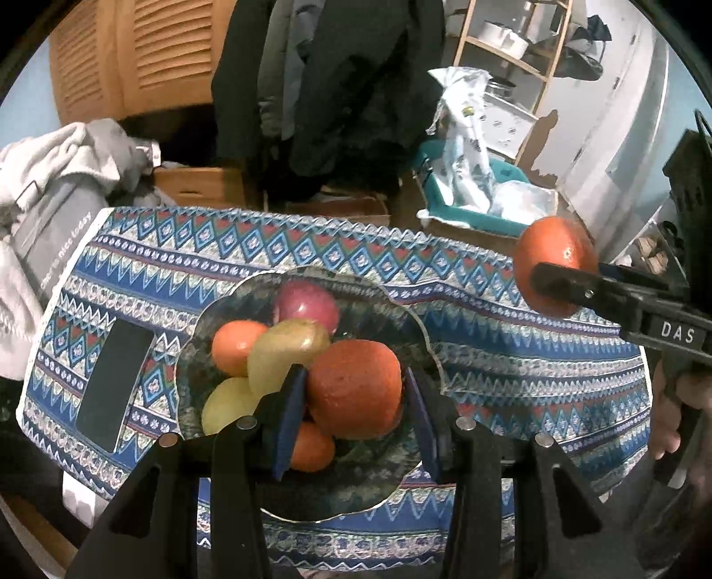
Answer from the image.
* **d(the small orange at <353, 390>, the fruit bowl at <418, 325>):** 0.169 meters
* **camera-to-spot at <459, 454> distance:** 0.063 meters
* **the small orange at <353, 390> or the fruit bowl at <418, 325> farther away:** the fruit bowl
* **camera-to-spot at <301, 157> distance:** 0.474 meters
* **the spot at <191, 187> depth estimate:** 0.669 meters
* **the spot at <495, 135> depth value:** 0.605 meters
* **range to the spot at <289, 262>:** 0.334 meters
